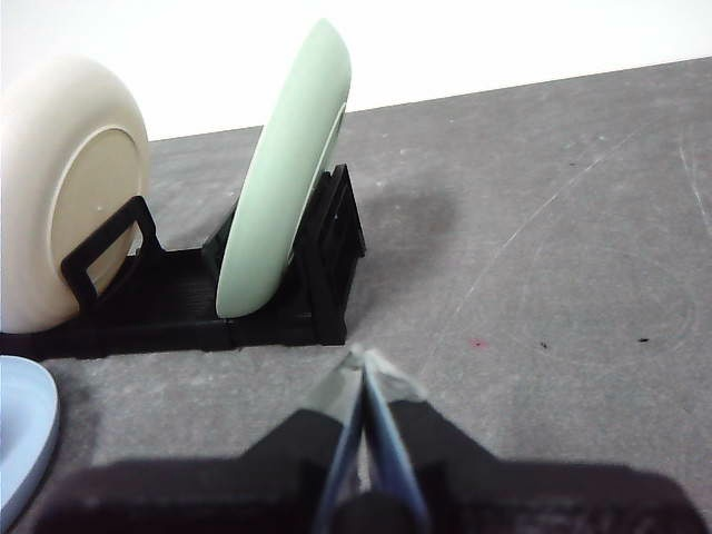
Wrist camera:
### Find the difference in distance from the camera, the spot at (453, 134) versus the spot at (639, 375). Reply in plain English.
Roughly 33.8 centimetres farther from the camera.

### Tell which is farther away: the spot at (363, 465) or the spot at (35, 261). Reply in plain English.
the spot at (35, 261)

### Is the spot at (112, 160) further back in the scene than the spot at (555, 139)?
no

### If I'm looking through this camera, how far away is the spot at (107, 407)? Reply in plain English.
About 32.0 centimetres from the camera.

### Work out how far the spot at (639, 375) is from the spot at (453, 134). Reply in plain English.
It comes to 40.2 centimetres.

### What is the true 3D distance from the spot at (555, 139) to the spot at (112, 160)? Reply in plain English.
About 41.8 centimetres.

